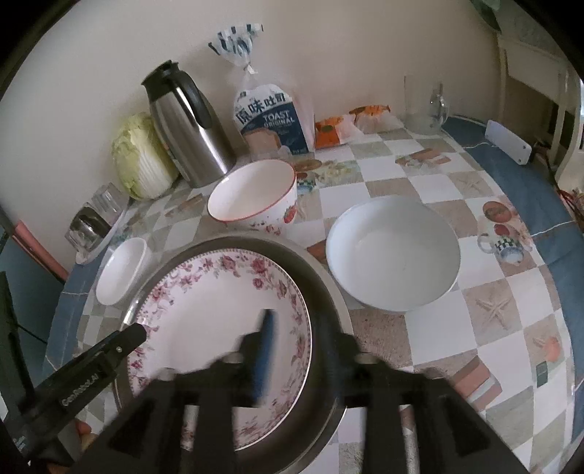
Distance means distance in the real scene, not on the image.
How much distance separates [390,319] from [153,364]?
0.230 metres

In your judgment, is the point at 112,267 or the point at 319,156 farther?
the point at 319,156

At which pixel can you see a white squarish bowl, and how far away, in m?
(122, 270), 0.284 m

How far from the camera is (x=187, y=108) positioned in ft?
1.017

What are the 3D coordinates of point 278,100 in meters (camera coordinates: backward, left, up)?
(-0.301, 0.028, 0.255)

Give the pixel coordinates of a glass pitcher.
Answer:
(425,106)

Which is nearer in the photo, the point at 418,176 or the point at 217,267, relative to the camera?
the point at 217,267

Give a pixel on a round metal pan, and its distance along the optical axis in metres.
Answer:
(321, 284), 0.161 metres

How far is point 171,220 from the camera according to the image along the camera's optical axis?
0.382m

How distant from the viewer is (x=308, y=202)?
303 mm

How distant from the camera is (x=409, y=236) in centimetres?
19.3

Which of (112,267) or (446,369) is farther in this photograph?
(112,267)

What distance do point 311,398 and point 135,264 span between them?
1.088ft

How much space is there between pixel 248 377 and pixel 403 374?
0.199ft

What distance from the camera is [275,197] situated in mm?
287

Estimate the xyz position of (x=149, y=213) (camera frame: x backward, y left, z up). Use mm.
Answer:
(-437, 345, 103)

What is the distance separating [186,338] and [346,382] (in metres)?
0.175

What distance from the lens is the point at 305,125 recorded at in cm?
34.4

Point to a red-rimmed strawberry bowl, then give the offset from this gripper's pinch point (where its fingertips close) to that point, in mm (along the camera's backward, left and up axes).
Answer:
(252,193), offset (-167, 61, 124)

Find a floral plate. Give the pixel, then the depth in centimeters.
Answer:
[219,299], 20.8 centimeters

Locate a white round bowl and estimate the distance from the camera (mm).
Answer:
[392,252], 196 mm

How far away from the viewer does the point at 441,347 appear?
156mm

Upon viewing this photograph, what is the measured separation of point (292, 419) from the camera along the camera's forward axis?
11.1cm
